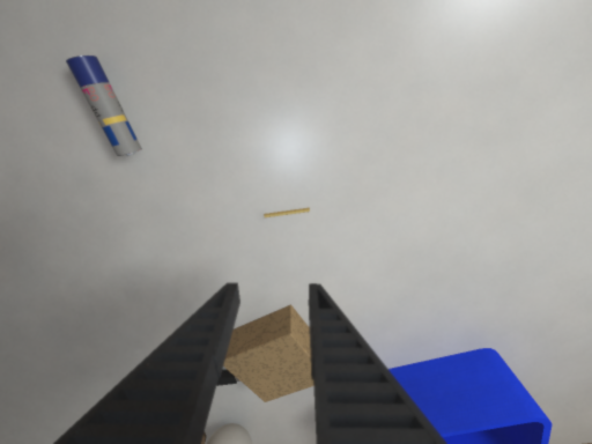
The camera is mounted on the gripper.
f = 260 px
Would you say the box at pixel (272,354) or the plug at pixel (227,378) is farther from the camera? the plug
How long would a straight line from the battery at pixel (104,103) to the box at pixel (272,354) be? 204 millimeters
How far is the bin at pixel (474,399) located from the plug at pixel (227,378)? 228 millimeters
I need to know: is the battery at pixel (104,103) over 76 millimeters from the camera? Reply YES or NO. YES
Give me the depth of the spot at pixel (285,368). 218 millimeters
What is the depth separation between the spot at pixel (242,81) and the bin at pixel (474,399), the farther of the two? 78 millimeters
